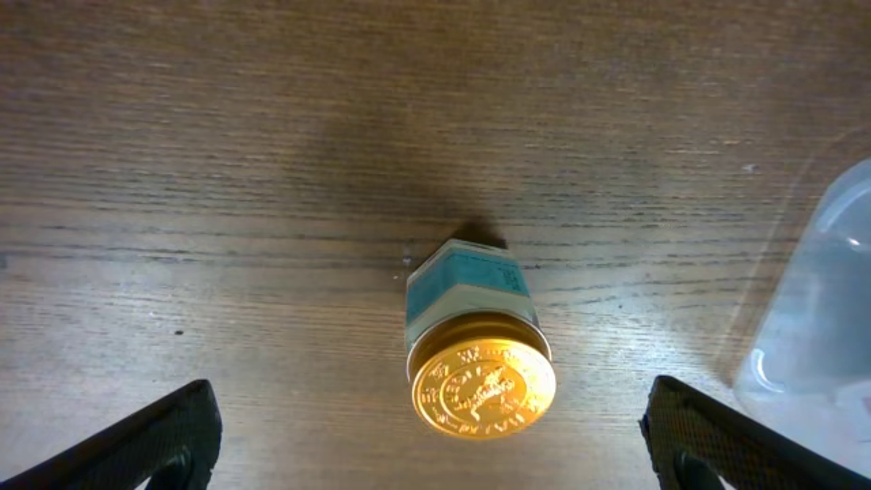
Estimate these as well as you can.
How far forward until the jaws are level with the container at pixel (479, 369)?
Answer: 16 mm
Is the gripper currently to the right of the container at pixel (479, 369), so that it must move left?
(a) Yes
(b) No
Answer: (b) No
